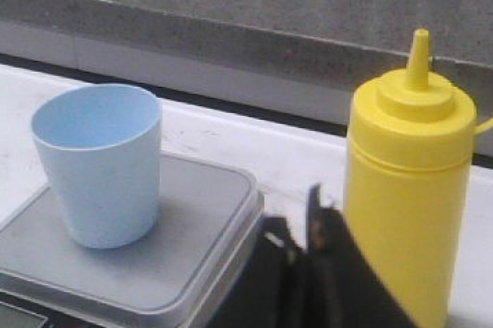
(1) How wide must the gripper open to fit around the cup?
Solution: Best guess: 6.5 centimetres.
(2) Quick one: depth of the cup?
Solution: 42.7 centimetres from the camera.
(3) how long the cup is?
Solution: Maybe 9.9 centimetres.
